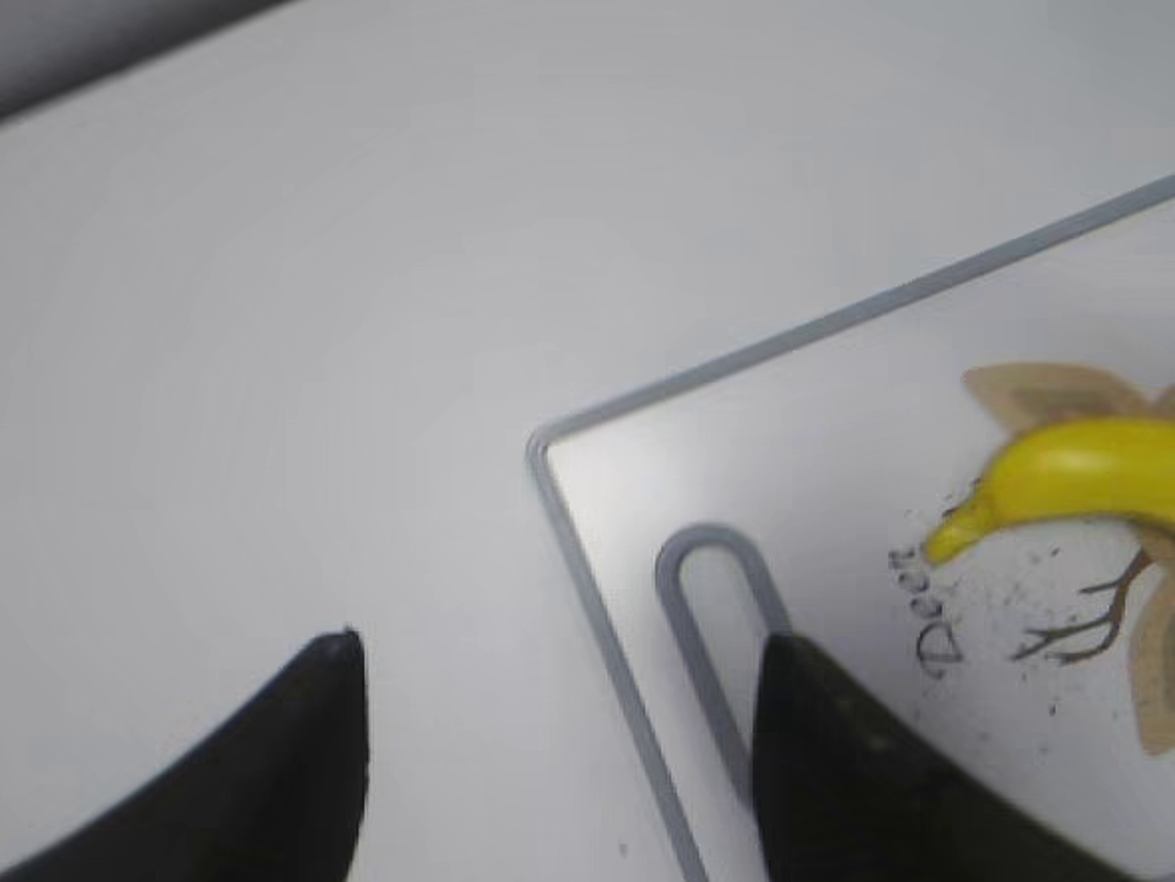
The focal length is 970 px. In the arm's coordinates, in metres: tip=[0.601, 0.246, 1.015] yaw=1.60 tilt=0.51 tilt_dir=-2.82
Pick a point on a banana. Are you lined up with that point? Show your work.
Banana: at (1054, 480)
Going straight down, the gripper lands at: (657, 620)
Offset right in the picture ≈ 0.128 m
Offset up in the picture ≈ 0.048 m
Picture right, in the arm's axes = (cos(yaw), sin(yaw)) = (cos(1.60), sin(1.60)) = (-0.029, 1.000)
Picture up, in the arm's axes = (-sin(yaw), cos(yaw)) = (-1.000, -0.029)
Move = offset right · picture right + offset up · picture up = 0.128 · (-0.029, 1.000) + 0.048 · (-1.000, -0.029) = (-0.052, 0.127) m
New position = tip + move = (0.601, 0.246) + (-0.052, 0.127) = (0.549, 0.373) m
Length of the move = √((-0.052)² + 0.127²) = 0.137 m
Lined up (within 0.02 m)? 0.137 ≥ 0.02, so no
